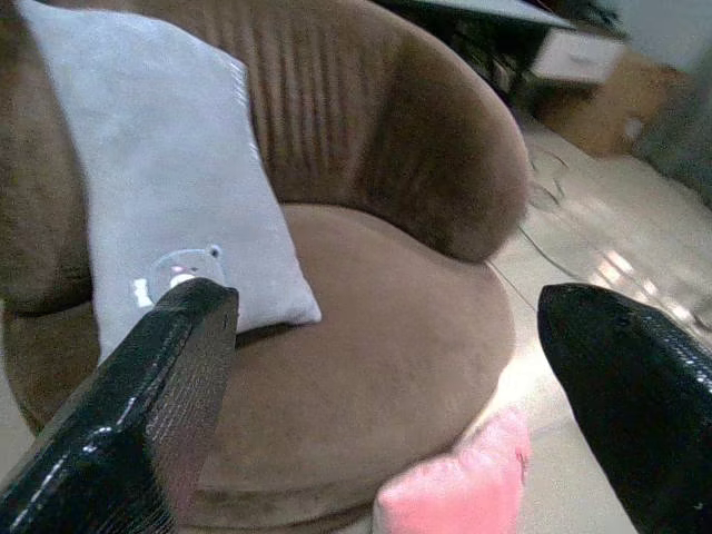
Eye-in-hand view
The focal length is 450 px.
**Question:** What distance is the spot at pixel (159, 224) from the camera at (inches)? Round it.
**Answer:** 19 in

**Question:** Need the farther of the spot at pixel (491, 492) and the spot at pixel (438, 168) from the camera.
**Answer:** the spot at pixel (438, 168)

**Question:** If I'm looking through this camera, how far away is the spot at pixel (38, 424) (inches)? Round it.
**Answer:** 21 in

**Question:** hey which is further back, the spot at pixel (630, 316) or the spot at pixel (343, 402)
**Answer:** the spot at pixel (343, 402)

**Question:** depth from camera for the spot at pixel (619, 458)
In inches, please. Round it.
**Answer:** 3 in

